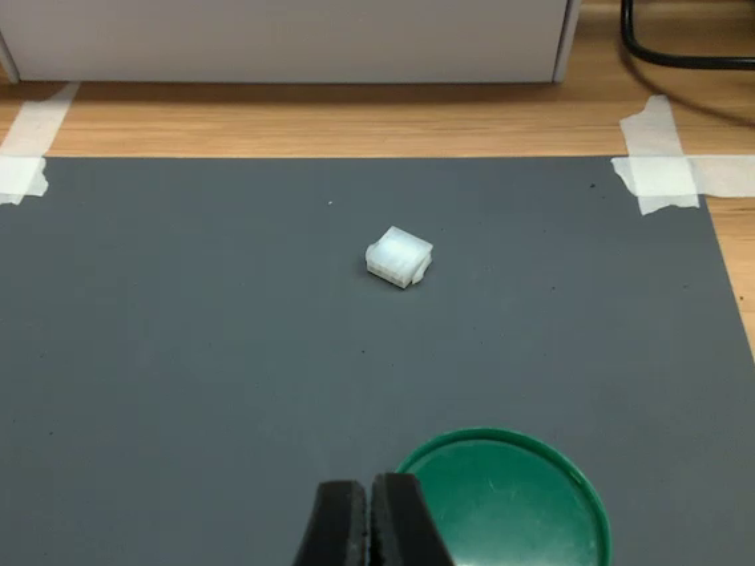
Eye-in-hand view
- gripper aperture needed for the white terminal?
- 2.8 centimeters.
- Checking: how far is the green lid at (520, 518) from the white terminal at (399, 258)?
- 13.7 centimeters.
- Which one's nearer, the white terminal or the green lid?
- The green lid.
